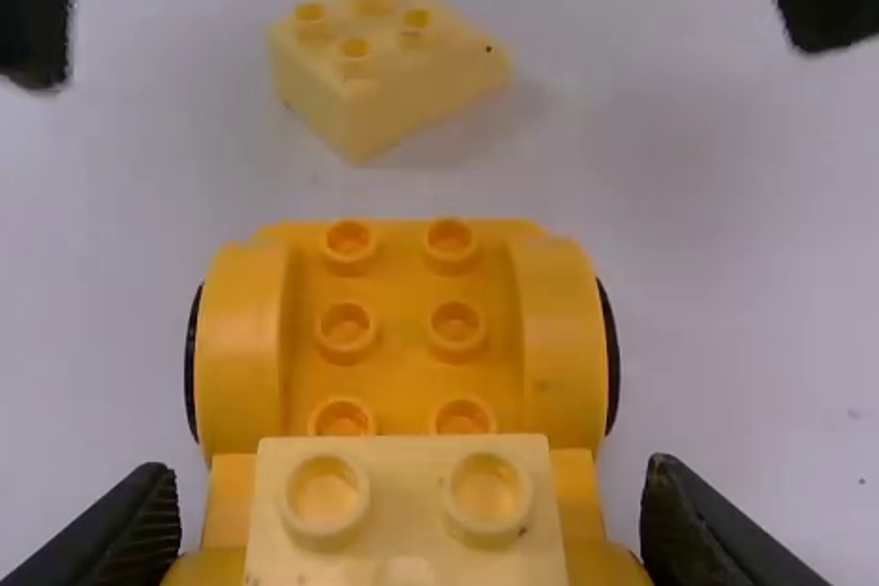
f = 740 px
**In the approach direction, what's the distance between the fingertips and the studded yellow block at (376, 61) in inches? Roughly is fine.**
approx. 3 inches

